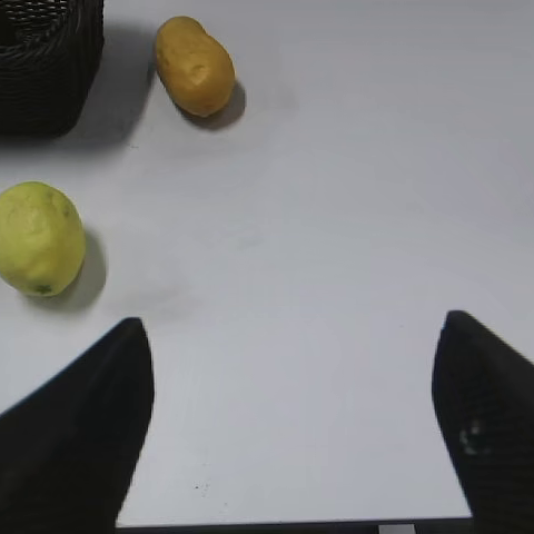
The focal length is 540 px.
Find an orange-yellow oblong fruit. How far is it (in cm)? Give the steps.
Location: (196, 63)
Edges: (162, 82), (225, 50)
Apparent size = √((225 − 162)² + (82 − 50)²) = 71 px
True size ≈ 6.6 cm
Depth = focal length × true size ÷ apparent size = 540 × 6.6 ÷ 71 = 50.2 cm
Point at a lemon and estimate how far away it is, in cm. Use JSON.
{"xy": [35, 238], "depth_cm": 36.4}
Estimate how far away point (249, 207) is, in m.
0.45
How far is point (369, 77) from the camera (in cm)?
54.7
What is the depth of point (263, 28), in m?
0.60
